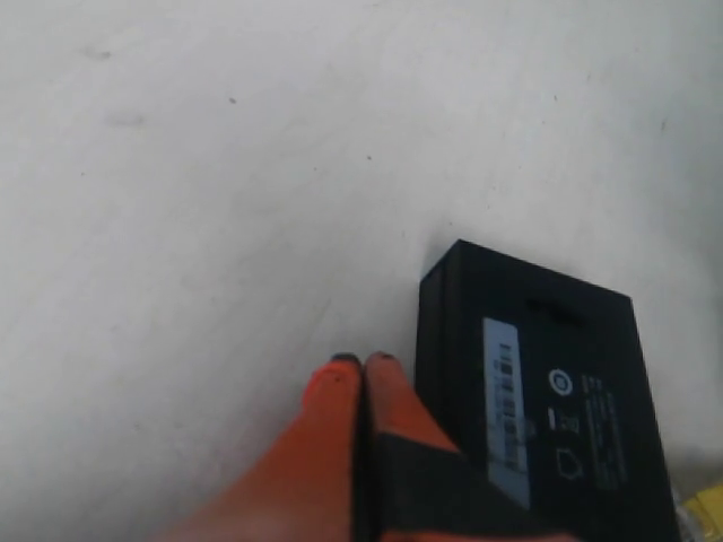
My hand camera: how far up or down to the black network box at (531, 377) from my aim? 0.003 m up
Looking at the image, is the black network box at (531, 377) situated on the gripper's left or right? right
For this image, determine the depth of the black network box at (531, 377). 0.120 m
